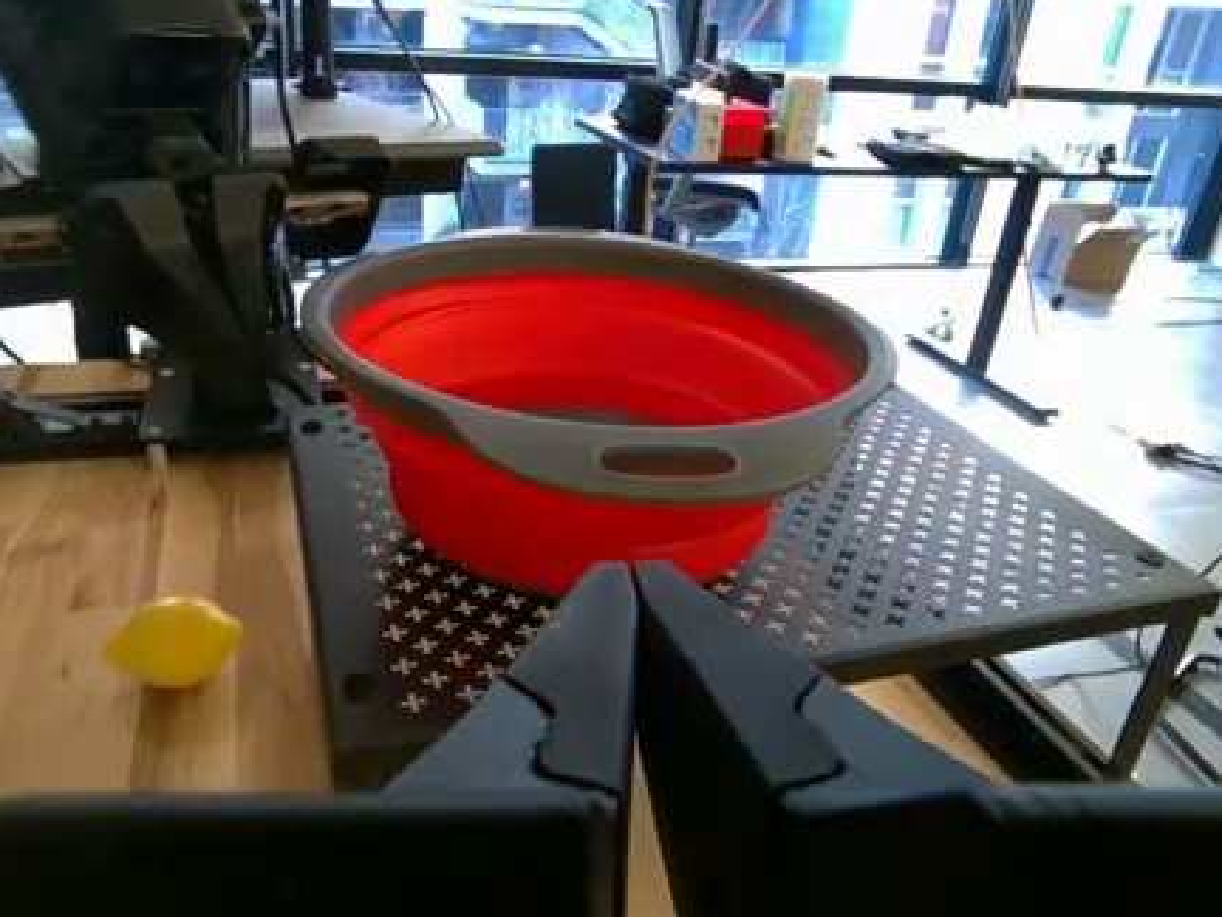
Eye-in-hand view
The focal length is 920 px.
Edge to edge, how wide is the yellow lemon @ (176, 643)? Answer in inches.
1.8
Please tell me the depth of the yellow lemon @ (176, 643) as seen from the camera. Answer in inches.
17.0
